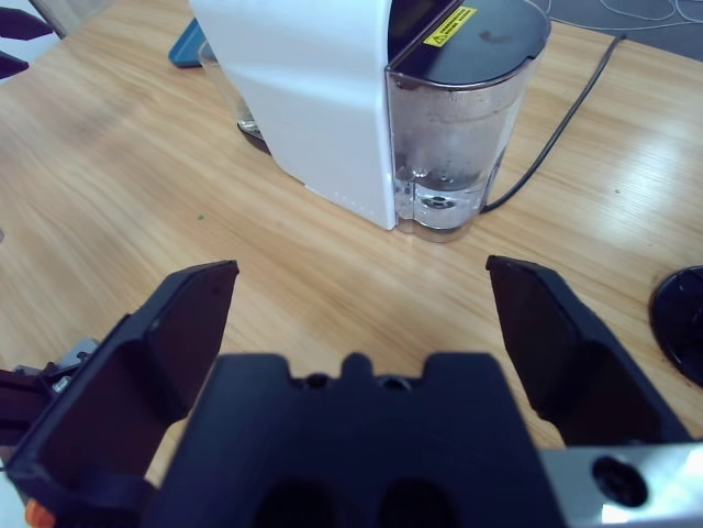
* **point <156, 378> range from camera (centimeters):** 7.8
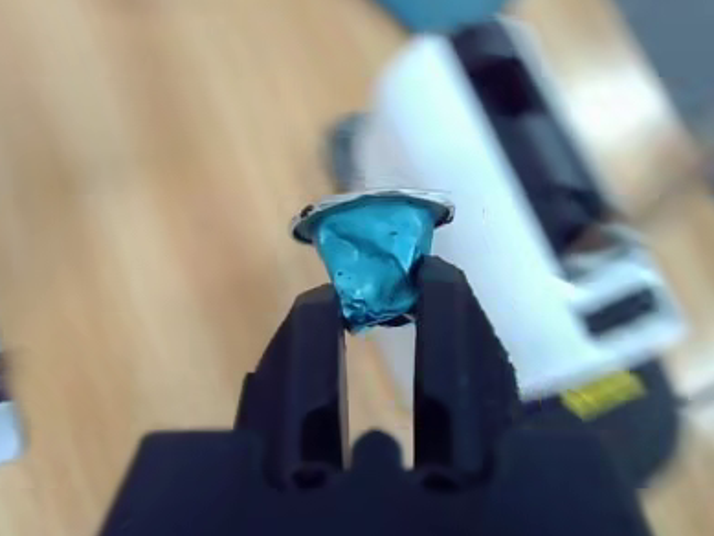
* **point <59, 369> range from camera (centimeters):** 40.0
